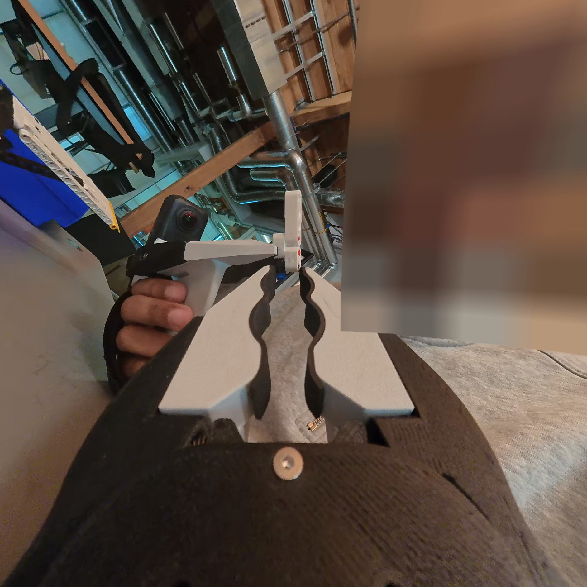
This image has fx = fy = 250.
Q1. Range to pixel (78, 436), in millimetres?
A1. 128 millimetres

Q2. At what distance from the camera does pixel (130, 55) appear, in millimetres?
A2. 3918 millimetres

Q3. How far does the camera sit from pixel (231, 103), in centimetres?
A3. 355.4 centimetres

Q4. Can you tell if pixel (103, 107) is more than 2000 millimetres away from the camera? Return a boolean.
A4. false

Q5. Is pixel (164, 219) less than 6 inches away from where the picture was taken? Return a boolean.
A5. false

